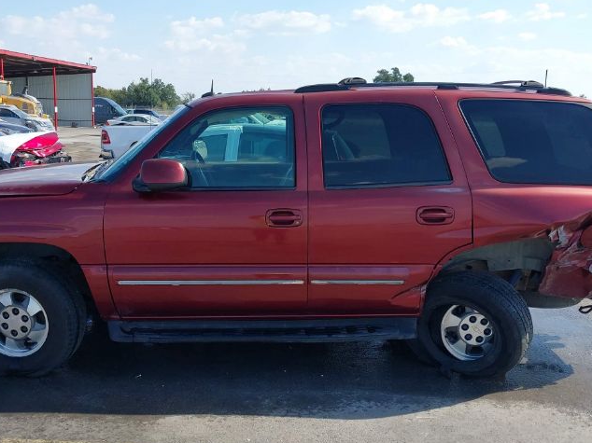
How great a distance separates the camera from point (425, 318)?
4.40m

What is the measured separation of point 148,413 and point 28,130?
19.0m

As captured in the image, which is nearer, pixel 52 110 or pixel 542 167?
pixel 542 167

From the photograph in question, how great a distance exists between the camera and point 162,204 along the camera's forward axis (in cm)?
395

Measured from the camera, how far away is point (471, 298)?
423 centimetres

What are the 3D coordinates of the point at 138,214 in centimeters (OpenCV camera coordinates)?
(-97, -4, 395)

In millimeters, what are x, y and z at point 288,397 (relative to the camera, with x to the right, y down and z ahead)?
(-44, 1109, 4034)

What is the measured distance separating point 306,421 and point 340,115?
192cm

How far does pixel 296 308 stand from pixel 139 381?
45.5 inches

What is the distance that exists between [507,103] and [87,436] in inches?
132

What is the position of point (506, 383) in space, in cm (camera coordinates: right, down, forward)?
(140, 108, 433)

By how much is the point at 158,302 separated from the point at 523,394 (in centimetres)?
242

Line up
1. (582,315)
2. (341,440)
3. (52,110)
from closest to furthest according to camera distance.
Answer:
(341,440) → (582,315) → (52,110)

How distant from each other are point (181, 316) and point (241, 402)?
0.68m

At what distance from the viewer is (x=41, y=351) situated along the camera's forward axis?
416 cm

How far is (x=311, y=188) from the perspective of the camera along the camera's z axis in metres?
4.01

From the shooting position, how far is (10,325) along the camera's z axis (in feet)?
13.7

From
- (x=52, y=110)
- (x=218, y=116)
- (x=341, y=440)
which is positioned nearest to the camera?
(x=341, y=440)

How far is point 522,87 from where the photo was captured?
4740 millimetres

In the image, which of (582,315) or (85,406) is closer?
(85,406)

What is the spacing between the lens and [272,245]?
13.1 ft

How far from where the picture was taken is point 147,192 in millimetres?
3970

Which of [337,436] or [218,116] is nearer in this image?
[337,436]
